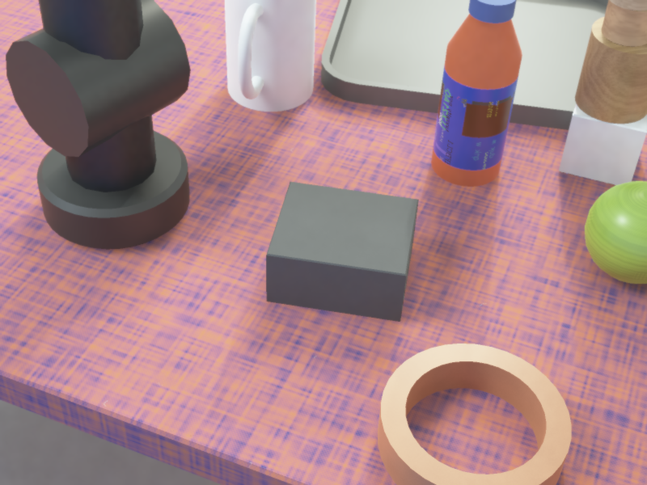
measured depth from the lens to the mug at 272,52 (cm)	73.8
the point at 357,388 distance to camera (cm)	57.0
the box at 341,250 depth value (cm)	59.6
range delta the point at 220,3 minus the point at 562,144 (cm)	14.3
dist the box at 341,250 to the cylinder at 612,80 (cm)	23.0
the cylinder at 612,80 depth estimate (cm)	66.7
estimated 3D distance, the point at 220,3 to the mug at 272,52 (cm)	18.6
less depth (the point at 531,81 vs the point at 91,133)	point at 91,133
